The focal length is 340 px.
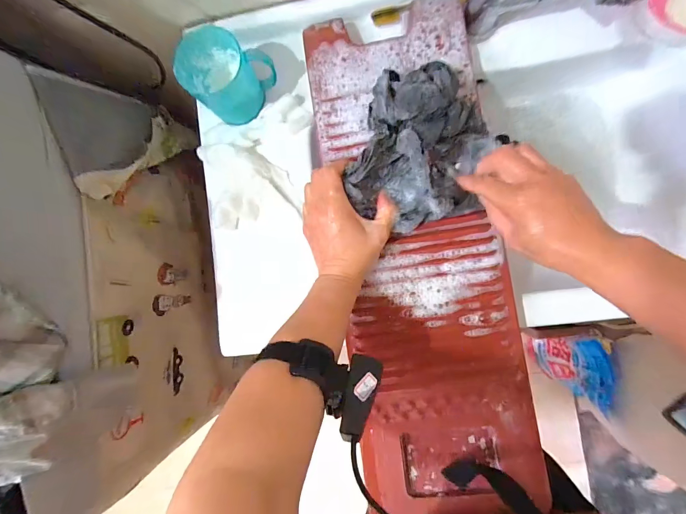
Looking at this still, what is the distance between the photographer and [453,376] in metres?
0.403

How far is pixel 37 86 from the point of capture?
37.5 centimetres

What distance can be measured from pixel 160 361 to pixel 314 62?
18.58 inches

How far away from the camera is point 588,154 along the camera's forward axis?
0.515 metres

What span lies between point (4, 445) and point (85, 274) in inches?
6.77

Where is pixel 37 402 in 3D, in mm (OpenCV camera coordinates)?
(-271, 129, 306)

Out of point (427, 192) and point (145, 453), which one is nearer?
point (427, 192)

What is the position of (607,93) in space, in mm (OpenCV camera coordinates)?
(386, -239, 502)

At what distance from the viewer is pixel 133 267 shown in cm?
47.1

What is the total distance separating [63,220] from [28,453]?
0.233 meters

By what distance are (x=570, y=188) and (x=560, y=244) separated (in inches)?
2.22

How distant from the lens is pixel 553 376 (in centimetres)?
108.8

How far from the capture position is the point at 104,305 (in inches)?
16.26

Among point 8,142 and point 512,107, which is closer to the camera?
point 8,142

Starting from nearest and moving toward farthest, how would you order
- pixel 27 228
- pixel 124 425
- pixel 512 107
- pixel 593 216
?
pixel 593 216, pixel 27 228, pixel 124 425, pixel 512 107

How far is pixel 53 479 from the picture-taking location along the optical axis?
1.131ft

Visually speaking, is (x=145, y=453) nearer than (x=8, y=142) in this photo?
No

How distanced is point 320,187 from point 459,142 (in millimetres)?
164

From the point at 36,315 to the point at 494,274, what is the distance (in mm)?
458

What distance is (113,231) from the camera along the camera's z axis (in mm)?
442

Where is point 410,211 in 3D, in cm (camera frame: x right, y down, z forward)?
(7.4, -5.1, 38.0)

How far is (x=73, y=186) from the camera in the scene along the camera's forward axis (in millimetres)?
404

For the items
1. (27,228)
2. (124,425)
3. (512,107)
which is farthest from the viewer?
(512,107)
